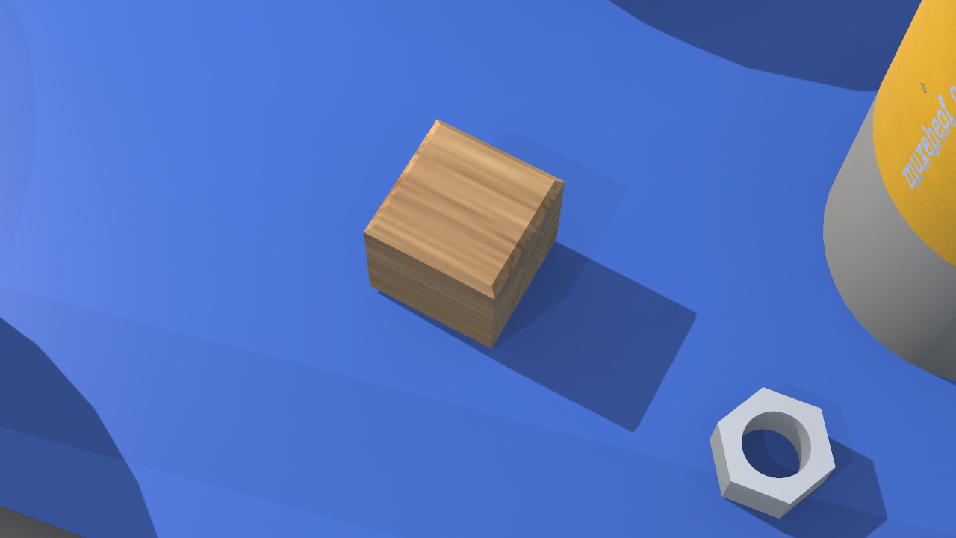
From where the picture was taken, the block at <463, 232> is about 275 mm away.
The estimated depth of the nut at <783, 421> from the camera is 283 mm.
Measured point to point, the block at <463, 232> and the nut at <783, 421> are 69 mm apart.
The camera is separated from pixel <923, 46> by 240 mm.
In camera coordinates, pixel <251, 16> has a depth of 325 mm.
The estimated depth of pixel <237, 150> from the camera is 311 mm.
